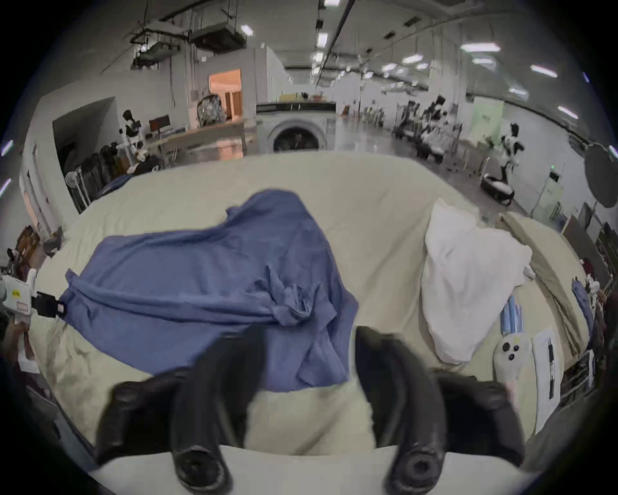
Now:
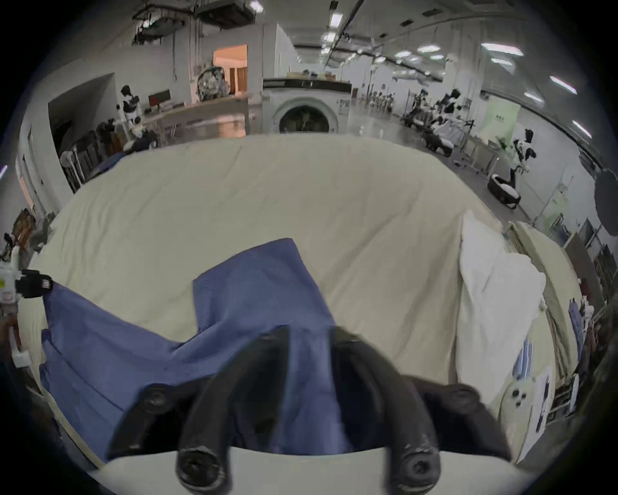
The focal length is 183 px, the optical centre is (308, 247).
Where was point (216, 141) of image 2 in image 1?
[216, 162]
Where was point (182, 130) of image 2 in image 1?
[183, 154]
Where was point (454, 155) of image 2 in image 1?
[445, 161]
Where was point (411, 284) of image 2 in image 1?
[375, 253]
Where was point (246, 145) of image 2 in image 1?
[244, 163]
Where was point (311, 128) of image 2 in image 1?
[303, 146]
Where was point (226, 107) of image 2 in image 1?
[224, 132]
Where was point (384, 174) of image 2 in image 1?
[360, 178]
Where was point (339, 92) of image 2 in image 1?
[325, 112]
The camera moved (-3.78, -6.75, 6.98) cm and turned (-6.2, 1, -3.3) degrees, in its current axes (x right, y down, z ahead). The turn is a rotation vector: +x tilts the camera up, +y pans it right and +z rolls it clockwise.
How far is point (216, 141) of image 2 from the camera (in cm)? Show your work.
Same point in image 1: (216, 162)
Lens distortion: too large to triangulate
Depth by eye ≈ 61.0 cm
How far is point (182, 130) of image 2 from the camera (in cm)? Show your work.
Same point in image 1: (183, 154)
Lens distortion: too large to triangulate
Depth by eye ≈ 322.3 cm
